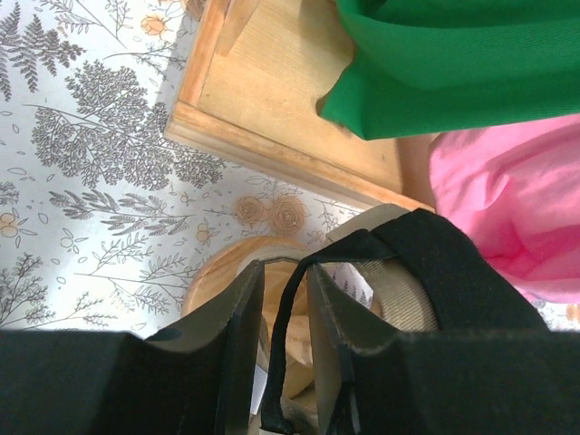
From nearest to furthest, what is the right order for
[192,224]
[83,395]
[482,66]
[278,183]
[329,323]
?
[83,395]
[329,323]
[482,66]
[192,224]
[278,183]

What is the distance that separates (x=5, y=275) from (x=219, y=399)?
0.27 metres

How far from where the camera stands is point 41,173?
0.871 ft

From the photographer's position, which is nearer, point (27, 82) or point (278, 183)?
point (27, 82)

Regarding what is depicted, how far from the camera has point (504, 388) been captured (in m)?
0.03

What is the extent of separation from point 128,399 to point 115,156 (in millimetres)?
297

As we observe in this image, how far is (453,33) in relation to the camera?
0.24 meters

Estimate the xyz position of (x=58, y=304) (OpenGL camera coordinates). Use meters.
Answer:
(-0.179, -0.063, -0.265)

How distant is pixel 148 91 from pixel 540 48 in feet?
0.97

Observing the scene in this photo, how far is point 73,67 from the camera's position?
0.920 feet

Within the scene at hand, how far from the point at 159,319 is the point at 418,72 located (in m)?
0.31

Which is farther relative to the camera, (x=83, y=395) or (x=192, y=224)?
(x=192, y=224)

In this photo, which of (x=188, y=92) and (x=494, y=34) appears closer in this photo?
(x=494, y=34)

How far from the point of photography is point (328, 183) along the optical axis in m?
0.34

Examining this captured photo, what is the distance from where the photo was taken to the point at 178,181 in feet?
1.03

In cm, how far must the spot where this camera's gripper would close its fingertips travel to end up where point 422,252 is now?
5.8

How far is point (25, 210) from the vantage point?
0.852 ft

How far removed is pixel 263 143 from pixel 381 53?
14.0 cm

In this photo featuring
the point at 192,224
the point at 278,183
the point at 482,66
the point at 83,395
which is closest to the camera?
the point at 83,395

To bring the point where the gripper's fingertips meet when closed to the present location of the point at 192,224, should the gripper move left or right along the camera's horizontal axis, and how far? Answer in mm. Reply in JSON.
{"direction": "left", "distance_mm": 86}

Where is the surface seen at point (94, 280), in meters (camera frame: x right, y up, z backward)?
(-0.158, -0.046, -0.278)

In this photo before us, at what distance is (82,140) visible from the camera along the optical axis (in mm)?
280

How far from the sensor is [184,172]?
1.038 feet

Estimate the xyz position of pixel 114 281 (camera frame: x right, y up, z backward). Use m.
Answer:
(-0.145, -0.048, -0.284)

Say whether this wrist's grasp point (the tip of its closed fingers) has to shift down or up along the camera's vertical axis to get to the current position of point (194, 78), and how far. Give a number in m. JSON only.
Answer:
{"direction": "up", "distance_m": 0.131}

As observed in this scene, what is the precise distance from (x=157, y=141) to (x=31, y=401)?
1.003ft

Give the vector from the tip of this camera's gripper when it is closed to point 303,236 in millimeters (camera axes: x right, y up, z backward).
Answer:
(15, 4, -220)
